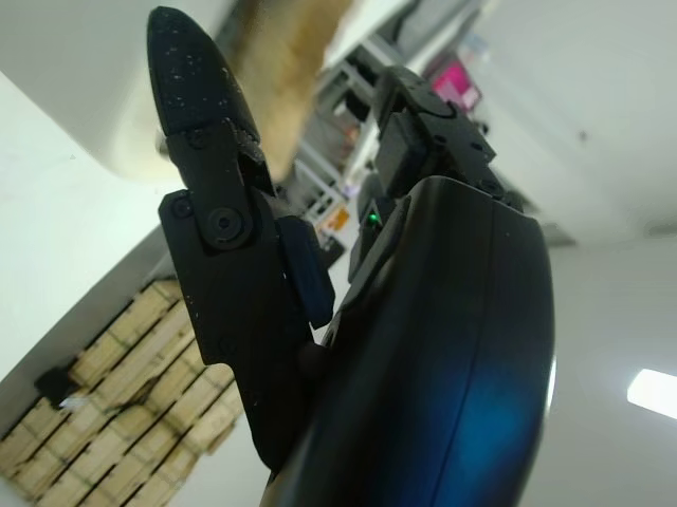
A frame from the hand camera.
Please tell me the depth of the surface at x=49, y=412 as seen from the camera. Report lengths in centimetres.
Around 191.2 centimetres.
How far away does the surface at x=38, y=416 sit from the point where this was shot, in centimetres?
Around 190.3 centimetres.
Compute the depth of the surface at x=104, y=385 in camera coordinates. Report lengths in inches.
Around 79.0 inches.
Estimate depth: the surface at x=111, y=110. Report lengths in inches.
Around 4.6 inches.
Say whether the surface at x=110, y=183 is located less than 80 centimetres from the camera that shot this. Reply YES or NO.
YES.
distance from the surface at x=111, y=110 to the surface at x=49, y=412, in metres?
Around 2.652 metres.
